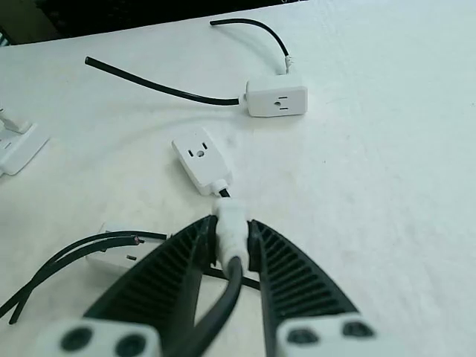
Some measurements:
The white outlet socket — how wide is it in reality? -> 3.0cm
